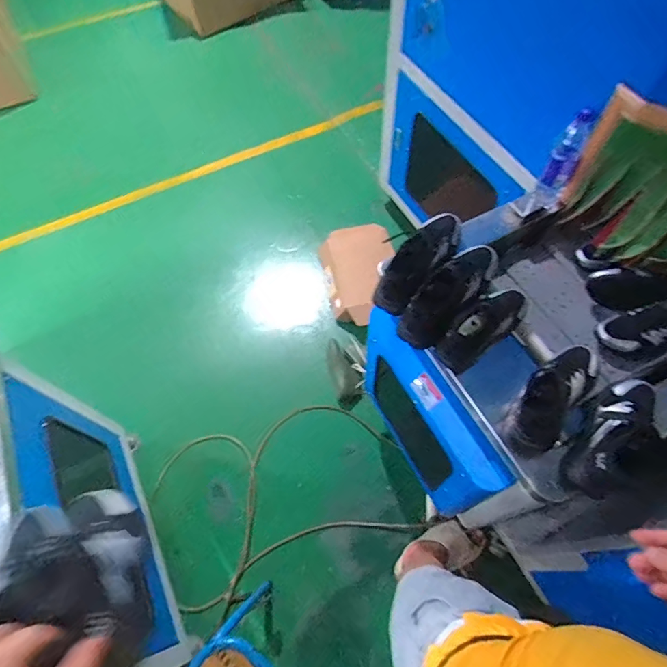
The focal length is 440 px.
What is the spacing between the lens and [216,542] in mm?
1417

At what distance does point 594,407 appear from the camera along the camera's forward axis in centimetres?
79.3

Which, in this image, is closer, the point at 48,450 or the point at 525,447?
the point at 525,447

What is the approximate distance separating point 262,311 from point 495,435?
4.420ft

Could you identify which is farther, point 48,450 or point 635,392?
point 48,450

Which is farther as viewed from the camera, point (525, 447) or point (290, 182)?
point (290, 182)

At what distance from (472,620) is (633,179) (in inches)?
34.77

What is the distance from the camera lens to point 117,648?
108.6cm

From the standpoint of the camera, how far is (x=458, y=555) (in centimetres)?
140.9

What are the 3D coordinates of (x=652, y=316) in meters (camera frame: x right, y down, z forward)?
(0.662, -0.036, 0.910)

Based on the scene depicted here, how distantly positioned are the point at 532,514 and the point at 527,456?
0.506 metres

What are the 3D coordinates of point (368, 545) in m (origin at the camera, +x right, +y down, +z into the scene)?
(0.114, 0.687, 1.423)

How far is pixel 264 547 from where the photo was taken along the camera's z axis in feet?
4.685

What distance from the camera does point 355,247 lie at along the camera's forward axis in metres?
1.891

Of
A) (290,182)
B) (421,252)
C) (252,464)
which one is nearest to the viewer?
(421,252)

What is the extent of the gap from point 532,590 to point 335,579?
0.571m

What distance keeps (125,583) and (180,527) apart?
1.037m

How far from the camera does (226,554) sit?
1409mm

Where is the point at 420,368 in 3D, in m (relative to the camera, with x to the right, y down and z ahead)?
(0.191, 0.077, 0.963)

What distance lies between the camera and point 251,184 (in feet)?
6.400

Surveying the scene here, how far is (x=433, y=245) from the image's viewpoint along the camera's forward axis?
93.3 centimetres

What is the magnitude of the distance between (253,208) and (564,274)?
1358 millimetres

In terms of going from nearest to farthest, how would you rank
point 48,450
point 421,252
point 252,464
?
point 421,252, point 48,450, point 252,464
